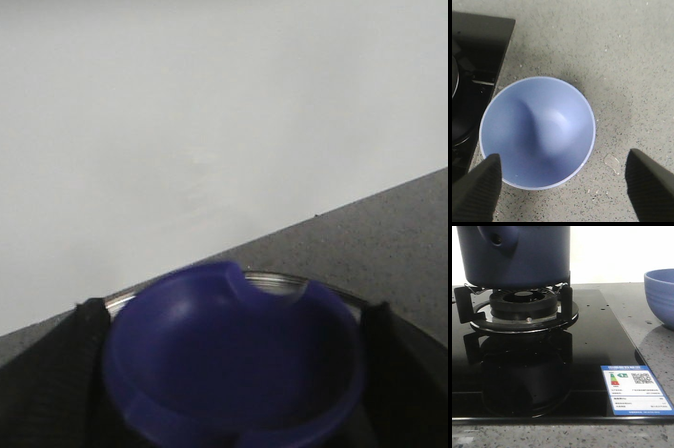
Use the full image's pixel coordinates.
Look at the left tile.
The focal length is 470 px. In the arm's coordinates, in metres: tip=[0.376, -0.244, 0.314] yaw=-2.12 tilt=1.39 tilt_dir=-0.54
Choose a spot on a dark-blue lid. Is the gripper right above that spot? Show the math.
Dark-blue lid: at (233, 368)
Spot straight below the gripper: (236, 339)
Gap right in the picture ~ 0.000 m
Gap up in the picture ~ -0.007 m
Picture right, in the arm's axes = (cos(yaw), sin(yaw)) = (cos(-2.12), sin(-2.12)) = (-0.522, -0.853)
Picture up, in the arm's axes = (-sin(yaw), cos(yaw)) = (0.853, -0.522)
Move = gap right * picture right + gap up * picture up = 0.000 * (-0.522, -0.853) + (-0.007) * (0.853, -0.522) = (-0.006, 0.004) m
Goal = tip + move = (0.376, -0.244) + (-0.006, 0.004) = (0.370, -0.240) m
Length of the move = sqrt((-0.006)**2 + 0.004**2) = 0.007 m
Lined up (within 0.02 m)? 0.007 < 0.02, so yes
